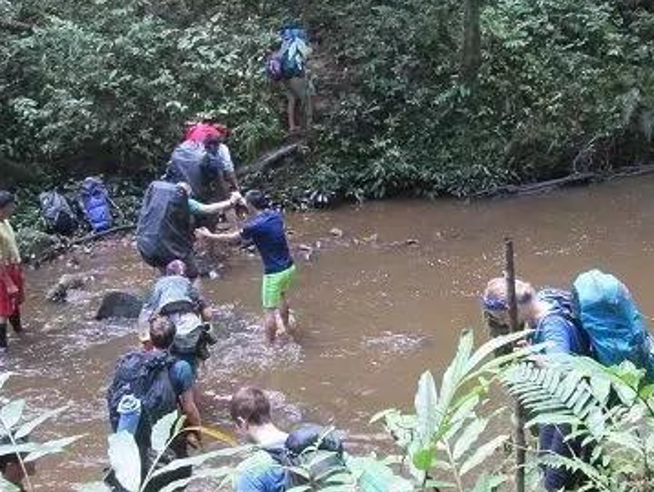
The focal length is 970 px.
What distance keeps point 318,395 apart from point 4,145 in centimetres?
890

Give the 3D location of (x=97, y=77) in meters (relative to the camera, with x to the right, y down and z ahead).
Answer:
(-3.42, -2.52, 14.81)

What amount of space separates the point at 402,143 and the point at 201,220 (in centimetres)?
473

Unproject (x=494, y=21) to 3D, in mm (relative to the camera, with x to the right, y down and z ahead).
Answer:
(2808, -3778, 16038)

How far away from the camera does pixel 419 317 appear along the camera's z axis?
993cm

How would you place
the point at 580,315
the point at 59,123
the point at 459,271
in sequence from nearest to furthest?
the point at 580,315 < the point at 459,271 < the point at 59,123

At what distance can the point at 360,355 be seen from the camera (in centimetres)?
908

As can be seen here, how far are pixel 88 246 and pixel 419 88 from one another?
582 cm

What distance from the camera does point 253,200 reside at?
30.7 ft

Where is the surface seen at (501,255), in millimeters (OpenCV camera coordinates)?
(2132, 112, 11668)

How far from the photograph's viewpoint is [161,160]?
15.2 meters

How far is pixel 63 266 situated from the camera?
12.9 meters

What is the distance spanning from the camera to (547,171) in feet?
49.9

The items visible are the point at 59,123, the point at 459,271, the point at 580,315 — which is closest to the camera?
the point at 580,315

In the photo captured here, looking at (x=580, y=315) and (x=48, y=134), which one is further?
(x=48, y=134)

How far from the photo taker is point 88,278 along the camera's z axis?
12171mm

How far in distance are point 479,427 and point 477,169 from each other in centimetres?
1200

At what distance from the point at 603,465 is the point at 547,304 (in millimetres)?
1306

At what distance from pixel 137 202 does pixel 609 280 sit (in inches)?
427

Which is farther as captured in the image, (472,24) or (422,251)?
(472,24)

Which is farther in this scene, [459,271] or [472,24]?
[472,24]

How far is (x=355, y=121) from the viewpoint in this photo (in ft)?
50.6

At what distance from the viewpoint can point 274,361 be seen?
30.0 ft
